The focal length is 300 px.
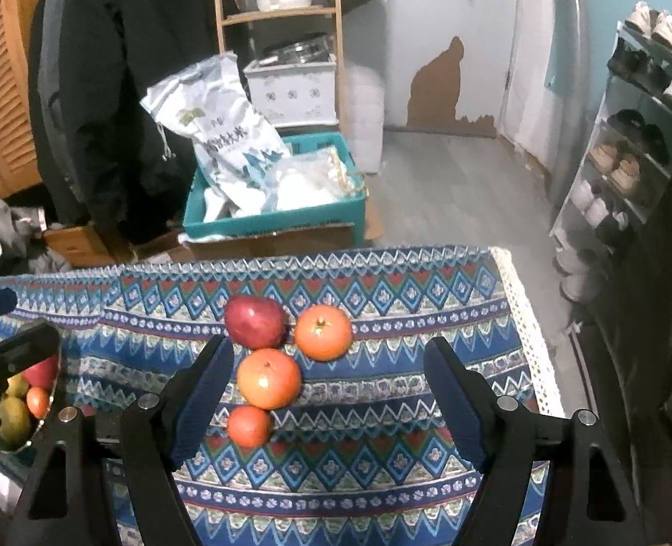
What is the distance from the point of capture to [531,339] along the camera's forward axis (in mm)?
313

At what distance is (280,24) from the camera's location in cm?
70.2

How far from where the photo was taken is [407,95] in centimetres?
136.8

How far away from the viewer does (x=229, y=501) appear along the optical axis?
0.228m

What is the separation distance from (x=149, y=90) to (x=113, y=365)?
465 millimetres

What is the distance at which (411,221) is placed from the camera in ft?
3.409

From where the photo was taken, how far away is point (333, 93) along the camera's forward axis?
639 mm

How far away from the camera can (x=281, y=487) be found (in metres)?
0.246

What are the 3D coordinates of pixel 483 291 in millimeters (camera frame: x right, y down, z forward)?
(198, 26, 374)

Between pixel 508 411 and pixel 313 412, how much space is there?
0.273m

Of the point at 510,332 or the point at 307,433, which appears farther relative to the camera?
the point at 510,332

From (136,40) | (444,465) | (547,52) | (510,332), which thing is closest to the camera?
(444,465)

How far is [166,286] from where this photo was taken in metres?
0.389

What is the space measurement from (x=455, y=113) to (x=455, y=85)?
0.573 ft

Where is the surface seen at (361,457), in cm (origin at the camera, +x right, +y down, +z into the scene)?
(2.7, 18.9, 27.0)

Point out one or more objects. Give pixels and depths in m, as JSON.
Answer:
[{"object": "oranges", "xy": [267, 378], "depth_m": 0.280}, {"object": "desk", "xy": [389, 501], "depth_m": 0.233}]

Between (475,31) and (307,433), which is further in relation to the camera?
(475,31)

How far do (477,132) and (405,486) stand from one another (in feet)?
5.897
